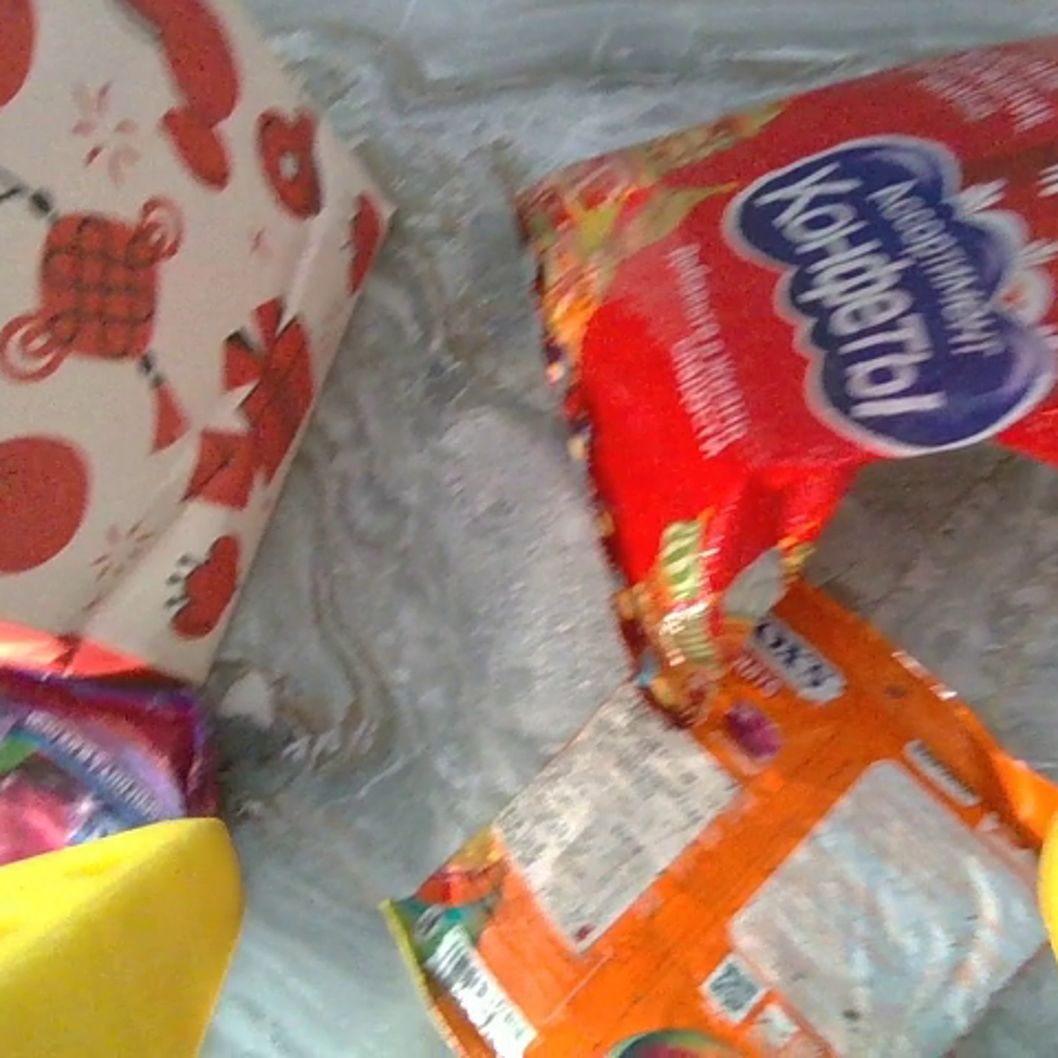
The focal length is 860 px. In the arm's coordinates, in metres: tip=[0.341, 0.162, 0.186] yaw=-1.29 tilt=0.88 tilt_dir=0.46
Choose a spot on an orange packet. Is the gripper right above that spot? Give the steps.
Orange packet: at (792, 876)
Going straight down, the gripper lands at: (755, 888)
Offset right in the image ≈ 0.009 m
Offset up in the image ≈ 0.003 m
Image right, in the arm's axes = (cos(yaw), sin(yaw)) = (cos(-1.29), sin(-1.29)) = (0.277, -0.961)
Image up, in the arm's axes = (-sin(yaw), cos(yaw)) = (0.961, 0.277)
Move = offset right × image right + offset up × image up = 0.009 × (0.277, -0.961) + 0.003 × (0.961, 0.277) = (0.005, -0.008) m
Goal = tip + move = (0.341, 0.162) + (0.005, -0.008) = (0.346, 0.154) m
Length of the move = √(0.005² + (-0.008)²) = 0.009 m
Lined up (within 0.02 m)? 0.009 < 0.02, so yes
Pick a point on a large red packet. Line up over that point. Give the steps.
Large red packet: at (1008, 243)
Going straight down, the gripper lands at: (755, 888)
Offset right in the image ≈ 0.075 m
Offset up in the image ≈ 0.137 m
Image right, in the arm's axes = (cos(yaw), sin(yaw)) = (cos(-1.29), sin(-1.29)) = (0.277, -0.961)
Image up, in the arm's axes = (-sin(yaw), cos(yaw)) = (0.961, 0.277)
Move = offset right × image right + offset up × image up = 0.075 × (0.277, -0.961) + 0.137 × (0.961, 0.277) = (0.152, -0.034) m
Goal = tip + move = (0.341, 0.162) + (0.152, -0.034) = (0.493, 0.128) m
Length of the move = √(0.152² + (-0.034)²) = 0.156 m
Lined up before the move (within 0.02 m)? 0.156 ≥ 0.02, so no
